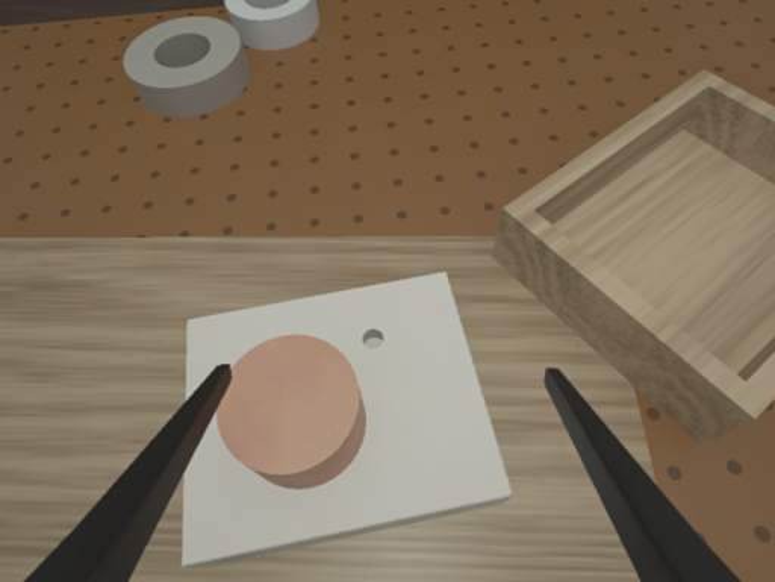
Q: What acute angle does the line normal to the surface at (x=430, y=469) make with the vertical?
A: approximately 0 degrees
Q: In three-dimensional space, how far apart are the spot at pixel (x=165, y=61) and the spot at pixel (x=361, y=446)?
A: approximately 26 cm
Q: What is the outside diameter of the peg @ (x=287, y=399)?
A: approximately 4 cm
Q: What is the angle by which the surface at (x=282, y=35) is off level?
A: approximately 90 degrees
